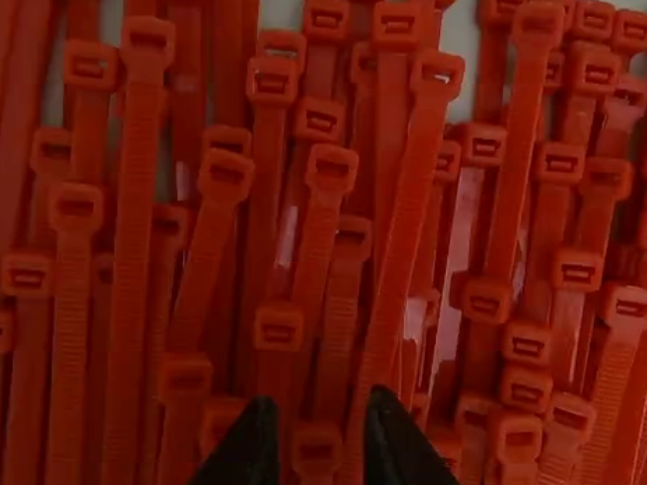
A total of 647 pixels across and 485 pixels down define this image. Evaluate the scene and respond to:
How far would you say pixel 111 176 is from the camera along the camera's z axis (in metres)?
0.099

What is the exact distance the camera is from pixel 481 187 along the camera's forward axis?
0.109 meters

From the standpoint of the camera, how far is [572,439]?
0.351 feet

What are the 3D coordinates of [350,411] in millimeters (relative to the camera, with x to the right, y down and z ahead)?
(5, 32, 105)

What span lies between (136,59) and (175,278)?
0.040 metres

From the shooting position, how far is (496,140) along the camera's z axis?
0.105 m

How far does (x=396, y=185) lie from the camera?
4.04 inches

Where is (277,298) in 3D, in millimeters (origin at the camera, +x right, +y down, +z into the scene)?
(-9, 10, 103)

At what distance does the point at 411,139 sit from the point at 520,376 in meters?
0.050

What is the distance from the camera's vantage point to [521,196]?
10.7cm

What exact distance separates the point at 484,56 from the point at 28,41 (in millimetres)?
88

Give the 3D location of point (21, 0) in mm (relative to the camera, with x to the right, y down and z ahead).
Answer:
(-54, -43, 94)

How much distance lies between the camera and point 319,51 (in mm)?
105

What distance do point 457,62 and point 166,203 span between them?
0.060 m

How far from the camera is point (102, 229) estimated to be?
0.097 m

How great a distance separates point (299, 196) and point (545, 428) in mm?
66

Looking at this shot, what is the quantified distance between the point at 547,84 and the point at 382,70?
1.39 inches

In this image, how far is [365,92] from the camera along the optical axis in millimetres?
104
